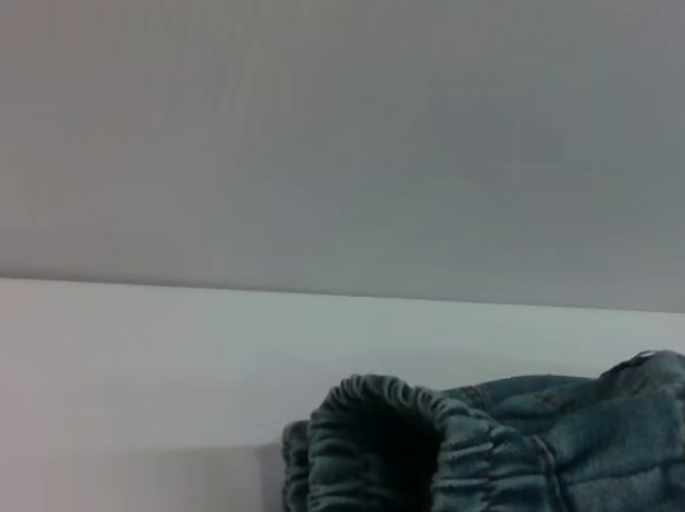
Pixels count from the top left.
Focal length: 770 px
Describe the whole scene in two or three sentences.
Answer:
A blue denim garment with a gathered, elastic-looking opening lies on a plain white surface, partly cut off by the edges of the photo. Behind it is a plain grey area that looks like a wall. The rest of the white surface in view is empty.
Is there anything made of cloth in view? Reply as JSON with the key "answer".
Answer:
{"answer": "yes"}
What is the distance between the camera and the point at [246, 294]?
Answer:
Approximately 34.8 centimeters.
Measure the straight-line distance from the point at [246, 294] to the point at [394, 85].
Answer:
Roughly 11.5 centimeters.
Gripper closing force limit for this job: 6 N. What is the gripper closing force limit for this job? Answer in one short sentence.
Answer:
The gripper closing force limit is 6 N.
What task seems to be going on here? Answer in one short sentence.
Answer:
It looks like a garment is being handled, perhaps to fold or arrange it.
